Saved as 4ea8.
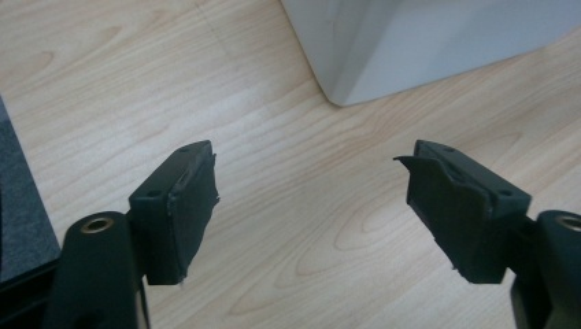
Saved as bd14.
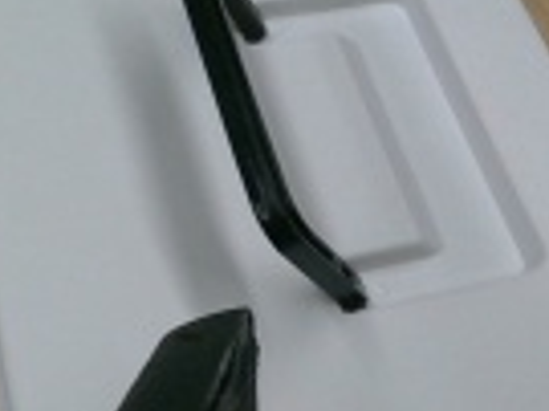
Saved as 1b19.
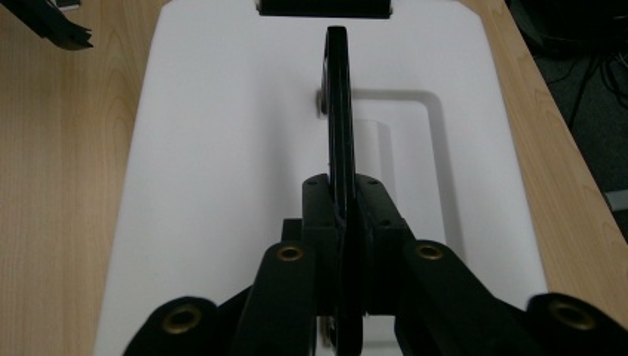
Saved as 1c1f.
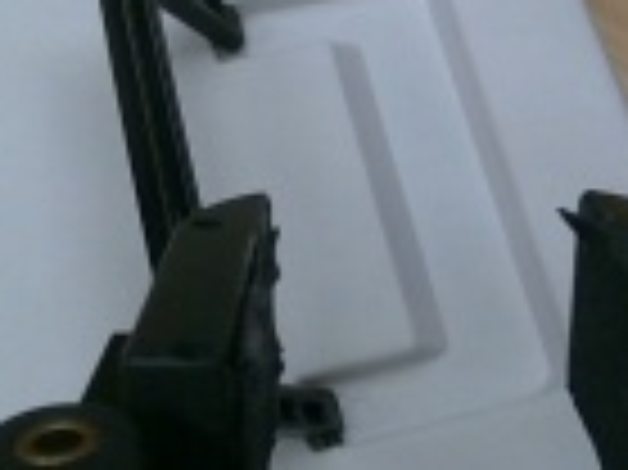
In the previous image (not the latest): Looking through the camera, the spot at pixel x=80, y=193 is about 0.264 m away.
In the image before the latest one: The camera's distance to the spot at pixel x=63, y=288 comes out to 0.241 m.
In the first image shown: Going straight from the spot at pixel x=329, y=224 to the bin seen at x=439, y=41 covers 0.130 m.
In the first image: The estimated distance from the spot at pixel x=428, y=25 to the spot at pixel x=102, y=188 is 0.217 m.
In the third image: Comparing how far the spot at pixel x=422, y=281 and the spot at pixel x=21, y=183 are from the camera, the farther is the spot at pixel x=21, y=183.
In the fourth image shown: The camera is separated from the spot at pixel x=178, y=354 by 0.075 m.
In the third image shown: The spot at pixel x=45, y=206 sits 0.257 m from the camera.
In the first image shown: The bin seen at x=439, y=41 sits 0.174 m from the camera.
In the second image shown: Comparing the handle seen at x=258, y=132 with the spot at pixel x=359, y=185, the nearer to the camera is the handle seen at x=258, y=132.
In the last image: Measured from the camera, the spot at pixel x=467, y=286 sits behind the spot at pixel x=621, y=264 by 0.143 m.
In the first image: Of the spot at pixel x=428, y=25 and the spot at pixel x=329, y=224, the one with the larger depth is the spot at pixel x=329, y=224.
